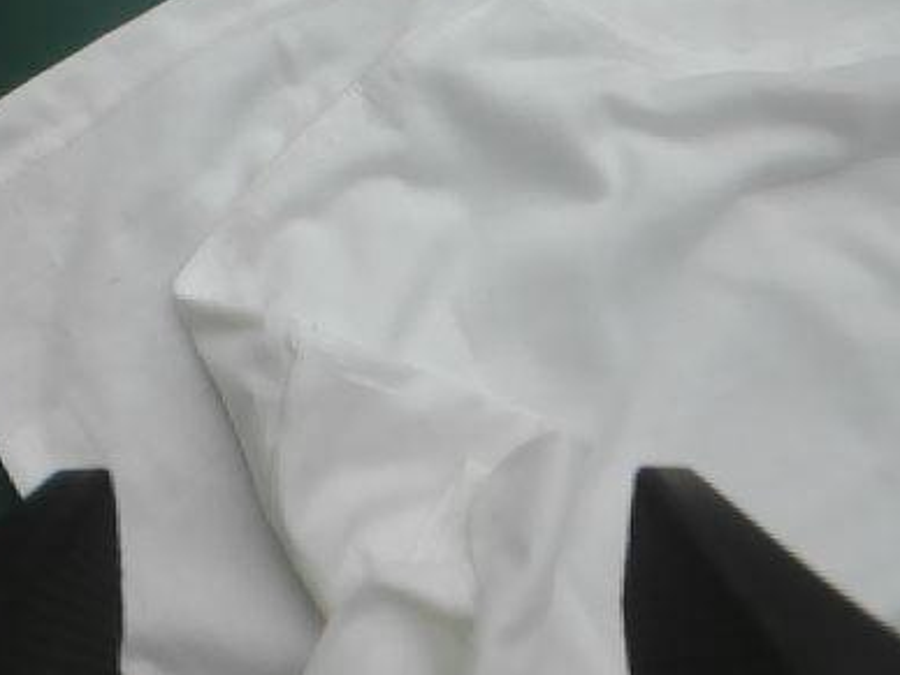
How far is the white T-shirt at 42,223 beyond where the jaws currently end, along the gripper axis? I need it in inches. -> 8.1 in.
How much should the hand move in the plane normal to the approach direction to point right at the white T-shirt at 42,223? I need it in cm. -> You'd move 9.3 cm to the left and 3.7 cm down.
